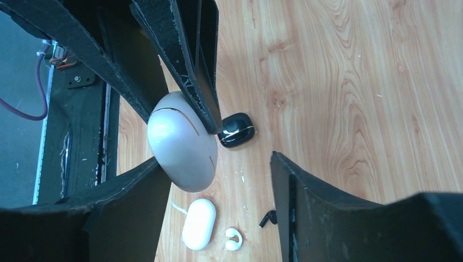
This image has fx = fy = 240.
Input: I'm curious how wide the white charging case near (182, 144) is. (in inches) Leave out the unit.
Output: 1.1
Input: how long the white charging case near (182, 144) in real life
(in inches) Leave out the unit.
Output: 1.9
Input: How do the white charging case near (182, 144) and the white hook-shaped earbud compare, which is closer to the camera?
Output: white charging case
